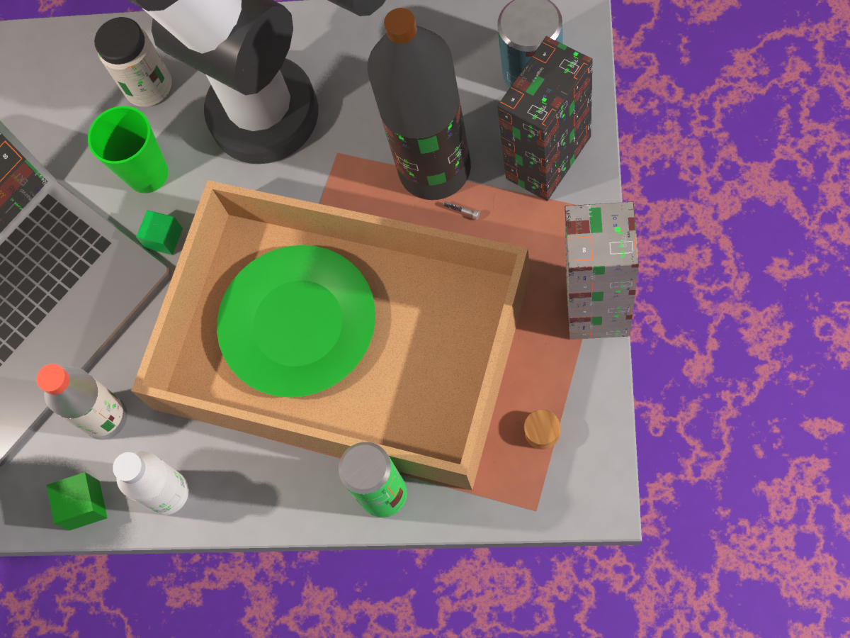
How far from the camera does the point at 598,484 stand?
1333 millimetres

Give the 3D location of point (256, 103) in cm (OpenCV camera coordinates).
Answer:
(-19.5, -24.9, 143.3)

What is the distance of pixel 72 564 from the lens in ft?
7.620

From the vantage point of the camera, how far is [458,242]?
137.0cm

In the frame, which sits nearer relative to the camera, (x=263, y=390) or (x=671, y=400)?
(x=263, y=390)

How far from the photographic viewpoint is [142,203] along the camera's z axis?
4.965ft

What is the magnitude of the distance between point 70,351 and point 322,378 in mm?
304

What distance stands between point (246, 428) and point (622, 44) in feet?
4.925

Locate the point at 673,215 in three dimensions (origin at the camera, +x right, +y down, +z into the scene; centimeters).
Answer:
(48.5, -20.1, 241.9)

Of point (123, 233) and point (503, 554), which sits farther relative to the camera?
point (503, 554)

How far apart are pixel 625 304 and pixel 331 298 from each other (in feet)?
1.143

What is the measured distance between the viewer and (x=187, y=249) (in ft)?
4.596

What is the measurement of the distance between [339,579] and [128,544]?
36.56 inches

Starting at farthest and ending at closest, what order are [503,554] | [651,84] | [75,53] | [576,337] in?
[651,84] > [503,554] > [75,53] > [576,337]

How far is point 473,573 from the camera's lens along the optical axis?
2.231 metres

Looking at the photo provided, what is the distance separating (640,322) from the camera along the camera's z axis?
2.353m

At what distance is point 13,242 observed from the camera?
1.501 metres
